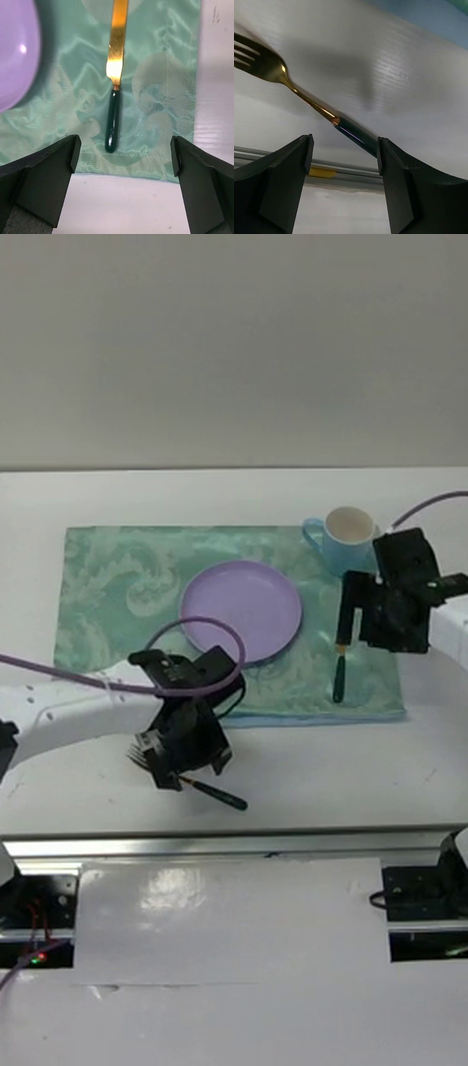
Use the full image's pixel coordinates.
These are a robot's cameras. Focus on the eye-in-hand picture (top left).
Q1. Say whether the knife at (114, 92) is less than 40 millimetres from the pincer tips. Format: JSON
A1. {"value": false}

